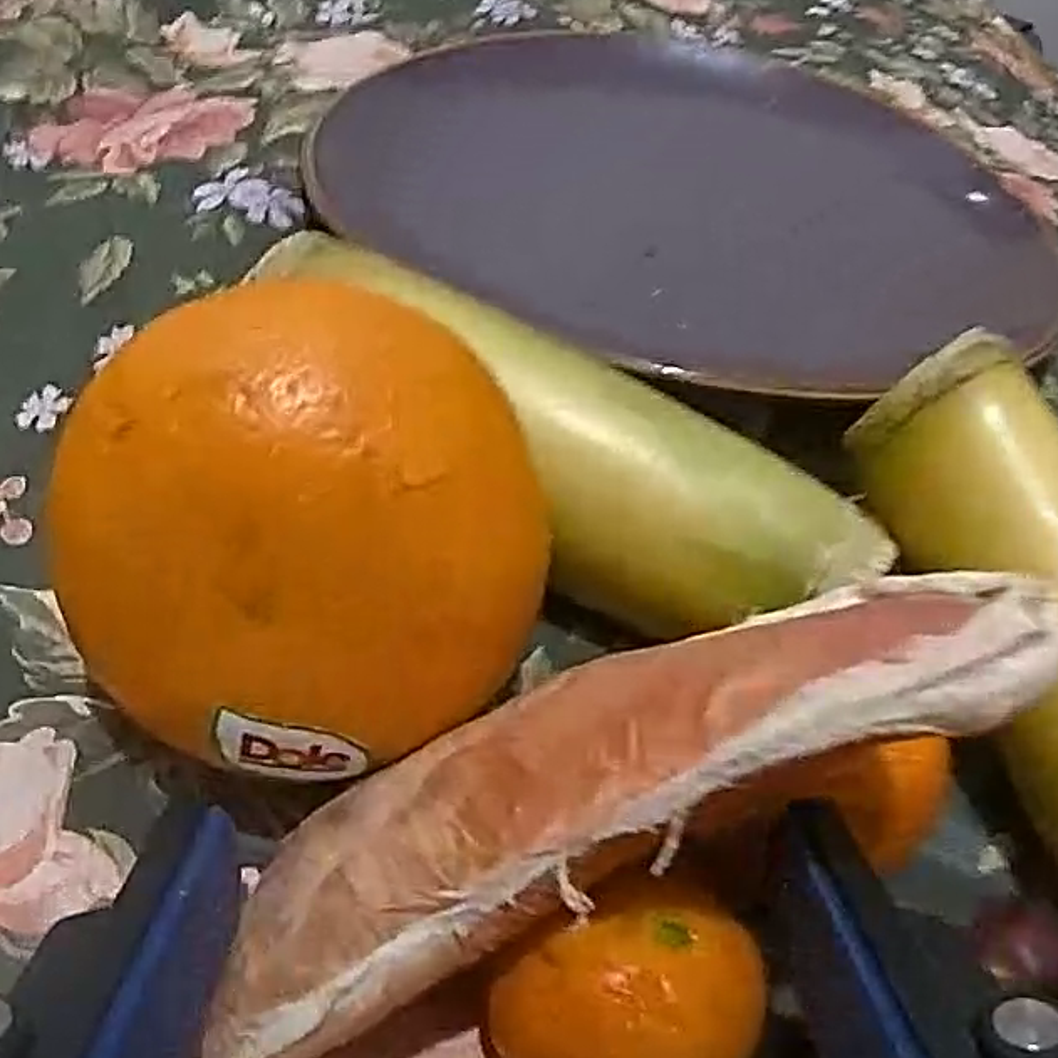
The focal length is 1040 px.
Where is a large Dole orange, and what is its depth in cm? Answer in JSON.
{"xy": [294, 517], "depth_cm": 11.5}
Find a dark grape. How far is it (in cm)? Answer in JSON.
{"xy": [1025, 944], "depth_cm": 12.5}
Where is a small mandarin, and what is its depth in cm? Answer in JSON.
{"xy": [626, 1011], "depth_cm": 10.4}
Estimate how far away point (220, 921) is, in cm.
10.4
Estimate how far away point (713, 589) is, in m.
0.154
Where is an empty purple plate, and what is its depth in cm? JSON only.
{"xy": [671, 230], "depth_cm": 24.7}
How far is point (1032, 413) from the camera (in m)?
0.150
